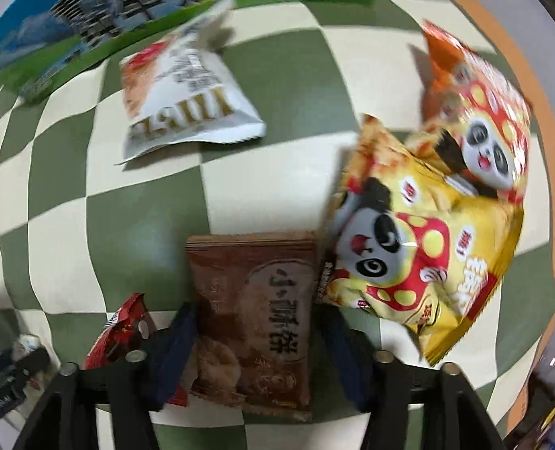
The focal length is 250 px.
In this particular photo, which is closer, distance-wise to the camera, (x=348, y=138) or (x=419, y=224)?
(x=419, y=224)

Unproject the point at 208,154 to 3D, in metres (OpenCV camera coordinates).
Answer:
(-0.034, -0.036, 0.119)

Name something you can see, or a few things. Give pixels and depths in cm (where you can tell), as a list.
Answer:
- red packet (120,332): 8.9 cm
- white bag (188,92)
- brown biscuit packet (257,316): 9.7 cm

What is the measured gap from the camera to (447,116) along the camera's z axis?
0.098 meters

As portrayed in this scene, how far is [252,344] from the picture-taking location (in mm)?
96

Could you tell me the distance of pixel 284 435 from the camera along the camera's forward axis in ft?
0.342

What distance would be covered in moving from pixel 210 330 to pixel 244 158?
0.272ft

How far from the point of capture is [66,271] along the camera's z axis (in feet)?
0.386

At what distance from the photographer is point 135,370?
5.6 cm

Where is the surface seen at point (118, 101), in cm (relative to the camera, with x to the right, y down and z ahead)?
(-10.1, -8.4, 12.3)

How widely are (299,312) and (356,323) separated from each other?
0.116 ft

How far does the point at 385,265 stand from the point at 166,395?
9.3cm

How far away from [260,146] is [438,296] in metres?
0.111

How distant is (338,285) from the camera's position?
0.101 meters

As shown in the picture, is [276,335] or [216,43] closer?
[276,335]

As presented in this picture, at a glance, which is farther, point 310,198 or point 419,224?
point 310,198

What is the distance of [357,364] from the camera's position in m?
0.065

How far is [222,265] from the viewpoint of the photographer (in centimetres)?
10.0
